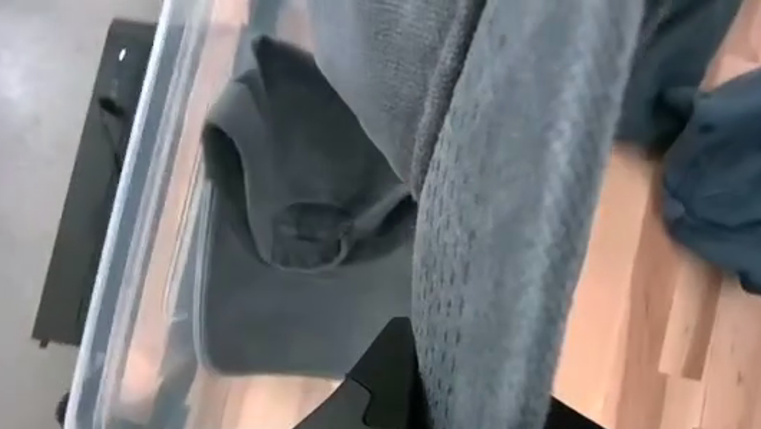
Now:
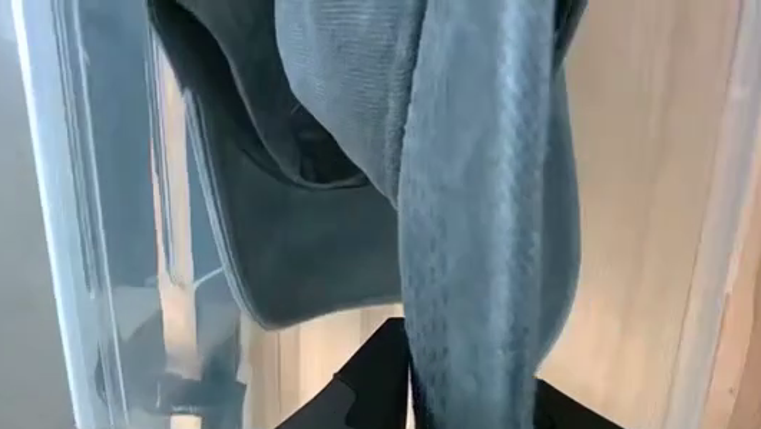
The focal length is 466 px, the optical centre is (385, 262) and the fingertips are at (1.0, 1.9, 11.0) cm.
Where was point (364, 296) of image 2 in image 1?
[313, 365]
